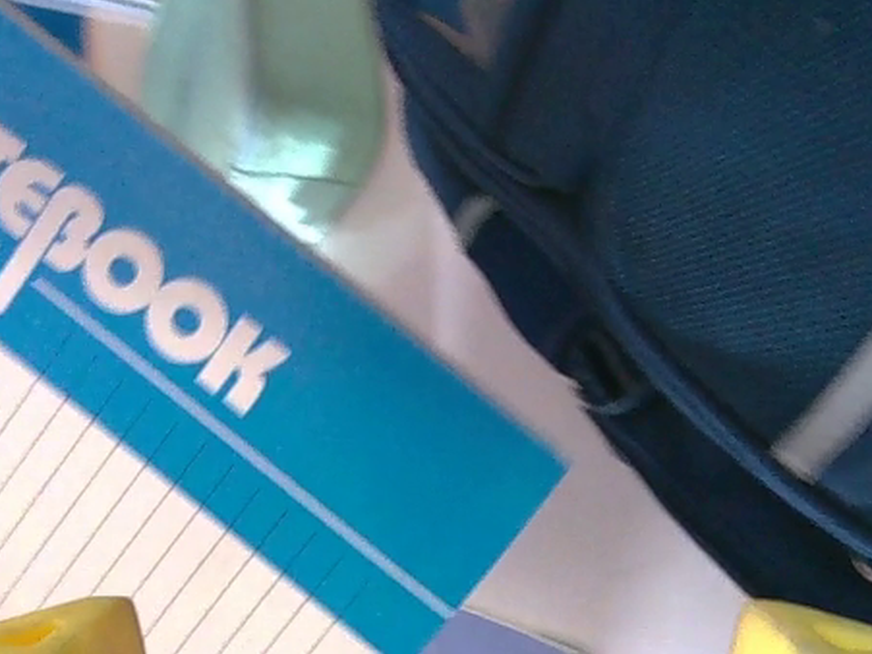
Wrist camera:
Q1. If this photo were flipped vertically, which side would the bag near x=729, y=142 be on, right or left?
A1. right

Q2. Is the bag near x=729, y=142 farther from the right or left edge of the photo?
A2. left

